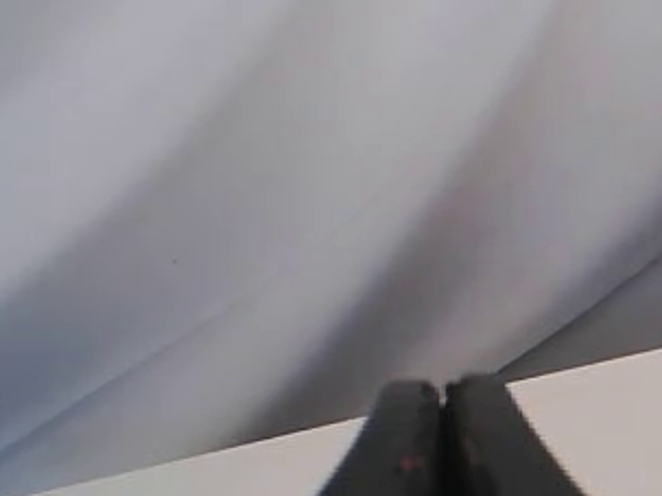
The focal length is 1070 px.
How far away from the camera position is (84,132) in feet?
2.224

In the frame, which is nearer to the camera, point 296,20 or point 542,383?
point 542,383

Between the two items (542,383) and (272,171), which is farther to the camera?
(272,171)

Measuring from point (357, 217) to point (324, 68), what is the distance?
0.101 metres

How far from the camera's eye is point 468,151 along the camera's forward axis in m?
0.683

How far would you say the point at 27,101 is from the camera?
672 millimetres

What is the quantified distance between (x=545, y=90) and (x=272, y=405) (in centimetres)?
28.4

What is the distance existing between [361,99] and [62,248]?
0.213 meters

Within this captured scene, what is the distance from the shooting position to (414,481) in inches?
3.67

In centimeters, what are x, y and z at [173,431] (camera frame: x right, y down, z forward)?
(-10.7, 12.6, 76.0)

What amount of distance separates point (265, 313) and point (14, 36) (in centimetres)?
23.3

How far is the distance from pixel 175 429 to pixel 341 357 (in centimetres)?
12.5

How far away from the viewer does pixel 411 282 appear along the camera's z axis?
721mm

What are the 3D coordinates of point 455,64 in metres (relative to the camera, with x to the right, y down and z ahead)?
(0.077, -0.114, 0.659)

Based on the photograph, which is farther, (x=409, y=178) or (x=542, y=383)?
(x=409, y=178)

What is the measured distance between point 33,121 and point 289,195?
0.161m

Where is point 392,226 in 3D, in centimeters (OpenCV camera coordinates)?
(4.0, -1.4, 70.4)

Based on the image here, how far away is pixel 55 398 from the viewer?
2.467ft

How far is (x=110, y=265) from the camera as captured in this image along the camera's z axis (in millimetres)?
712

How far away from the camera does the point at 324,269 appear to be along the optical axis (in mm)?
716

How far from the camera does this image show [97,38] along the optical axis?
2.162 feet
